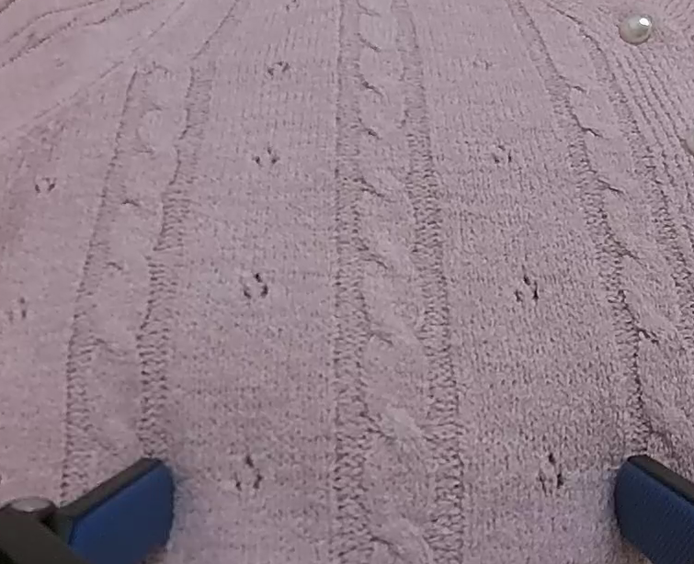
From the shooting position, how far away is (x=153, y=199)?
0.199 m

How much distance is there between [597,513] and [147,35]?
0.241 meters

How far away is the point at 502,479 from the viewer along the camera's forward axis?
0.459ft

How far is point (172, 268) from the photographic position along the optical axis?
0.596ft

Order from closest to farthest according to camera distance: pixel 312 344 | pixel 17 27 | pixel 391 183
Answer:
pixel 312 344
pixel 391 183
pixel 17 27

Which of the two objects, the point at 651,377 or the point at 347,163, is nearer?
the point at 651,377

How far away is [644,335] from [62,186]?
17.9 cm

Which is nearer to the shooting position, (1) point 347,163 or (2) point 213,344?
(2) point 213,344

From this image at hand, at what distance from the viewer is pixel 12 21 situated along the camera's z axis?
301 mm

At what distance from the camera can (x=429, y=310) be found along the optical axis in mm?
168

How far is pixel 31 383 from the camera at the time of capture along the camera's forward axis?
163 mm

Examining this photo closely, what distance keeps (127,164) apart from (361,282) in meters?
0.091

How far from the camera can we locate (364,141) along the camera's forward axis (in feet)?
0.676

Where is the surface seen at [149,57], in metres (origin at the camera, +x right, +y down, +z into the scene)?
(-0.077, -0.087, 0.249)

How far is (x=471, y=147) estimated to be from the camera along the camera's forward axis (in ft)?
0.661

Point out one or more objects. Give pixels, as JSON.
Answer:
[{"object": "mauve cable-knit cardigan", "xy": [385, 176]}]

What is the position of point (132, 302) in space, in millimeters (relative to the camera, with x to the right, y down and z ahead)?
(-57, 5, 176)

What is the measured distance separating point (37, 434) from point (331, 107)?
0.135m
